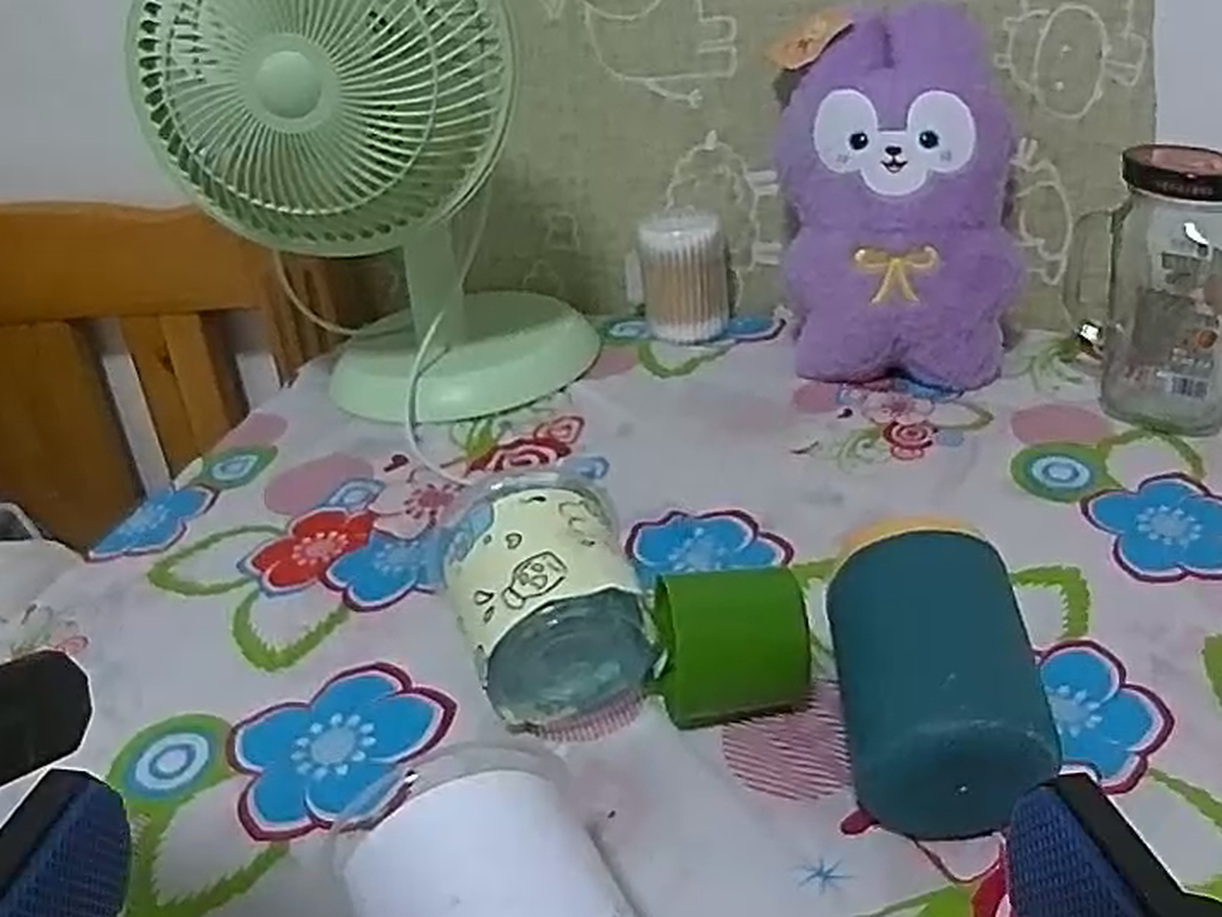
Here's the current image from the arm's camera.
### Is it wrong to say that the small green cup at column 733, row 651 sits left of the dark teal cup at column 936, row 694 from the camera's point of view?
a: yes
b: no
b

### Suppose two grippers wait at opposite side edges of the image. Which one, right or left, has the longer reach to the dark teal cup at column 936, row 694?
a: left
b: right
a

